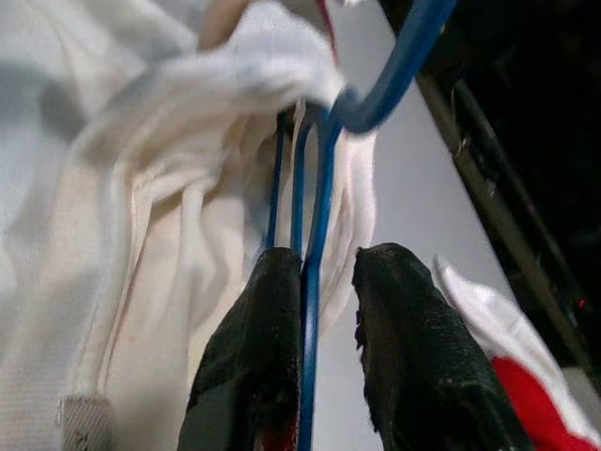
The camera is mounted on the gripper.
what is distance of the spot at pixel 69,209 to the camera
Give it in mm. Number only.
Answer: 122
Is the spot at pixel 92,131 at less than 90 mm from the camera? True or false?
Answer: False
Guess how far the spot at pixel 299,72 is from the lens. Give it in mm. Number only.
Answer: 109
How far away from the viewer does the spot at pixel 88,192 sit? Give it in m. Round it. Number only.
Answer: 0.13
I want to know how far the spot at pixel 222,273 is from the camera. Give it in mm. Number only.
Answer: 162
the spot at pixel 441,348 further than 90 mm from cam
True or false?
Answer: False
